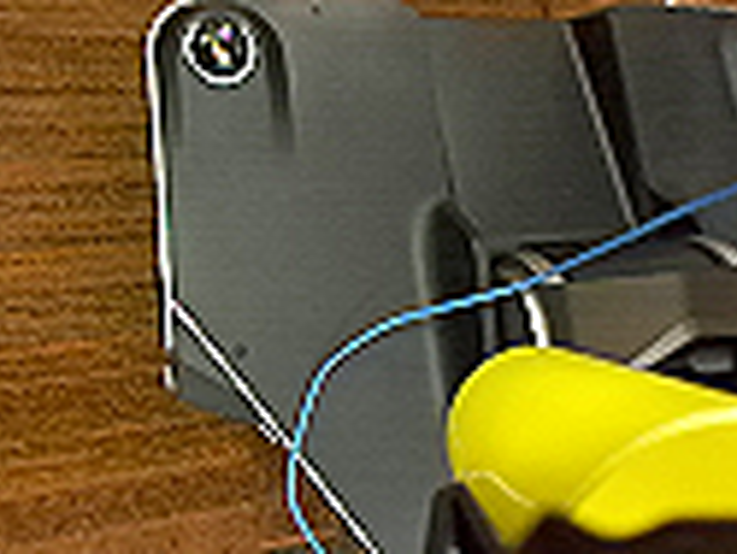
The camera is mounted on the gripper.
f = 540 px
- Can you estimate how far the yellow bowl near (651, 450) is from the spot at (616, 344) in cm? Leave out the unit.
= 18
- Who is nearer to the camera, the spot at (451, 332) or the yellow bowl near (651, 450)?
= yellow bowl near (651, 450)
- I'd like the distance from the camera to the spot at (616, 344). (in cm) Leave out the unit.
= 30
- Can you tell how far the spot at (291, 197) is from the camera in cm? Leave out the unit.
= 41
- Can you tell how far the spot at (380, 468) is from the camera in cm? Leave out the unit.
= 38
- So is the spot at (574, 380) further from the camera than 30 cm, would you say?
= No
